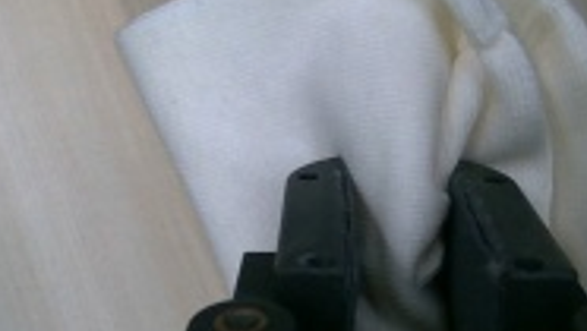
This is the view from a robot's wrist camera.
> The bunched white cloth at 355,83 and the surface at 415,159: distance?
approx. 1.4 centimetres
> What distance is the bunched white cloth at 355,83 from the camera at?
approx. 9.7 centimetres
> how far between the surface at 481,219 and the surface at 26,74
approx. 23.6 centimetres
